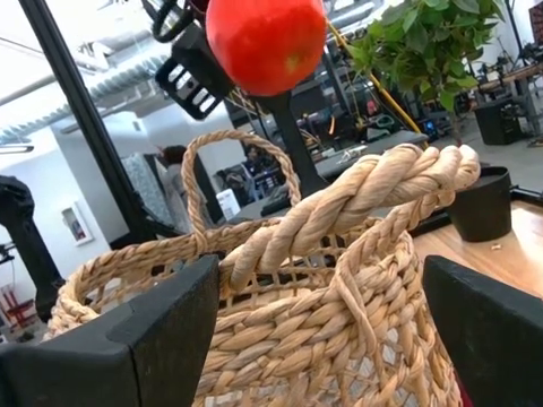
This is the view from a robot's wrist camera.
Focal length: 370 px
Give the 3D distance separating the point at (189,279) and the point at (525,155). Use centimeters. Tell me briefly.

The distance separating the point at (189,279) and the point at (525,155) is roughly 468.1 cm.

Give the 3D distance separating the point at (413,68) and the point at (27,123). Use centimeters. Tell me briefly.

The distance separating the point at (413,68) and the point at (27,123) is roughly 510.6 cm.

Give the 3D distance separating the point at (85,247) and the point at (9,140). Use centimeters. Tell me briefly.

The distance separating the point at (85,247) and the point at (9,140) is roughly 151.7 cm.

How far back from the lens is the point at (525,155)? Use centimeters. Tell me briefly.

From the lens, the point at (525,155) is about 381.1 cm away.

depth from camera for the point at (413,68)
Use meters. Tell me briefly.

Seen from the camera, the point at (413,68) lies at a depth of 0.555 m.

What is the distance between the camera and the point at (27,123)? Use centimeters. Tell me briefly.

The distance from the camera to the point at (27,123) is 452.8 cm.

